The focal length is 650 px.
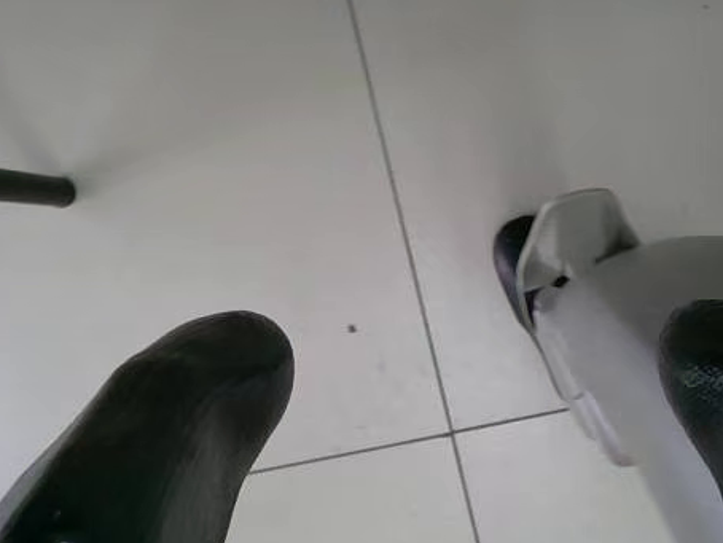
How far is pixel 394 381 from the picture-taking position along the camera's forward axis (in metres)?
0.625

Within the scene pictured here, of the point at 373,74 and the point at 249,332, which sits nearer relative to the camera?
the point at 249,332

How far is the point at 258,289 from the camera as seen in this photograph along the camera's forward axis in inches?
25.18

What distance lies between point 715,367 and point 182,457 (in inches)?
2.60

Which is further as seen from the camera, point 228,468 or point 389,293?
point 389,293

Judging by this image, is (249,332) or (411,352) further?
(411,352)

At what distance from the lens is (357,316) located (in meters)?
0.625

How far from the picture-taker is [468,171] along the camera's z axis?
598 mm

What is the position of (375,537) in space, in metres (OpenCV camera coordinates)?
(0.014, 0.273, 0.661)

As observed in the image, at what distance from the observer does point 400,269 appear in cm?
61.5

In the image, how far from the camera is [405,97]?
0.604 meters

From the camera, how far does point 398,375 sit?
62.4cm

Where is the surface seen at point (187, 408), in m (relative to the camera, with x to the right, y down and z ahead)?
(-0.019, 0.015, 0.072)

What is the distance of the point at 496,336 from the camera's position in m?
0.606

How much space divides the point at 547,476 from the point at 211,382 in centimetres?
61.8

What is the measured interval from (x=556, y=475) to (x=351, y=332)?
0.249m

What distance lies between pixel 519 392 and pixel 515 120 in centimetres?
25.2

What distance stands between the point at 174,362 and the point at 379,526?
63.4cm

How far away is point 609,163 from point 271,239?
0.321 m

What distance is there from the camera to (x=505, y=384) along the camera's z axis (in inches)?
23.82

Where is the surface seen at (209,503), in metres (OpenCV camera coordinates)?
(-0.017, 0.026, 0.074)
